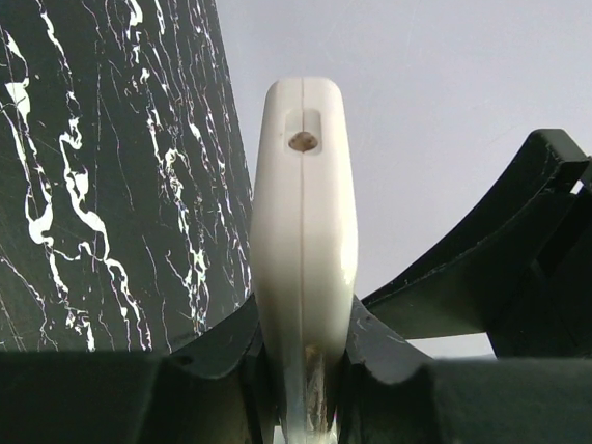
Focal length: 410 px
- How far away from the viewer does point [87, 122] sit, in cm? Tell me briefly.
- The camera sees point [87, 122] at a depth of 29.3 cm.
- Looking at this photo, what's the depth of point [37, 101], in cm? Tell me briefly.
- The range from the camera to point [37, 101] is 25.1 cm.
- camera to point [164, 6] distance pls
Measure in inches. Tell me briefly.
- The estimated depth of point [164, 6] from the camera is 17.4 in.
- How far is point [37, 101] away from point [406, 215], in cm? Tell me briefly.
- Taking depth into account, point [37, 101] and point [406, 215] are 58.0 cm apart.
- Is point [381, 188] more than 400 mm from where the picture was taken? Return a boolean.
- true
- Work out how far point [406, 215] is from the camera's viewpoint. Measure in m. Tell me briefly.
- From where the picture was taken, point [406, 215] is about 0.707 m away.
